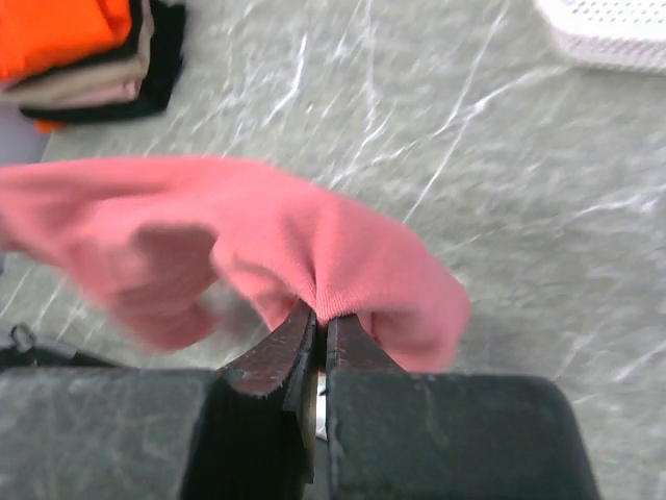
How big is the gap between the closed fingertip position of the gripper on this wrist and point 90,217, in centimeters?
15.4

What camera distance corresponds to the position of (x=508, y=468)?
29 mm

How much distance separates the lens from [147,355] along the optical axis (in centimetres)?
57.0

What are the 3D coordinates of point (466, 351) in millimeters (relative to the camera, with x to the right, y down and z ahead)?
(138, 114, 449)

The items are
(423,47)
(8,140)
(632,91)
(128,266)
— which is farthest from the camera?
(8,140)

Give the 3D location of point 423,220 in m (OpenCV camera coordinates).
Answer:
(0.099, -0.034, 0.495)

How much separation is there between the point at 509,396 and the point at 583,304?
1.518 ft

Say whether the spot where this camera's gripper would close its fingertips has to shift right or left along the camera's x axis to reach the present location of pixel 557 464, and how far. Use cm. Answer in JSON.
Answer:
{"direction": "right", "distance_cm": 2.1}

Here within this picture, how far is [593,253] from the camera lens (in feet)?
1.419

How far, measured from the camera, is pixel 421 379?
33 millimetres

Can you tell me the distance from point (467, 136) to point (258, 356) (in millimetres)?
478

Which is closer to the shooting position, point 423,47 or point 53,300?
point 423,47

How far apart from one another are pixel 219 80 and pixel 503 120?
431 millimetres

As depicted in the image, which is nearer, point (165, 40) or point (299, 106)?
point (299, 106)

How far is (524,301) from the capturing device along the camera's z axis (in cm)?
44.2

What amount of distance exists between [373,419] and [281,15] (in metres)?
0.717

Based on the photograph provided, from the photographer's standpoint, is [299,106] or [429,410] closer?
[429,410]

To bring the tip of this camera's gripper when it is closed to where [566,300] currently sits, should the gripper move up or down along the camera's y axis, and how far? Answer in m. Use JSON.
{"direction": "down", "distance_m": 0.037}

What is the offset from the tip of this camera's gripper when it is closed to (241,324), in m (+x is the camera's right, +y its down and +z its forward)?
(-0.125, 0.082, 0.387)

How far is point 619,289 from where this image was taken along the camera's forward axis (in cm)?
41.8

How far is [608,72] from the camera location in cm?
46.8

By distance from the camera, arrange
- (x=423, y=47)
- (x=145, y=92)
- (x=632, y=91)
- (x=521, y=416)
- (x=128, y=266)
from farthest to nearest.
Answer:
(x=145, y=92)
(x=423, y=47)
(x=632, y=91)
(x=128, y=266)
(x=521, y=416)

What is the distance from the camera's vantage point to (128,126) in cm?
67.9

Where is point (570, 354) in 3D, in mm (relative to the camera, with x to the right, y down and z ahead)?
(237, 110, 418)

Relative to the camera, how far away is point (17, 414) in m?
0.032

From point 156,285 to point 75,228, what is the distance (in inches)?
2.06
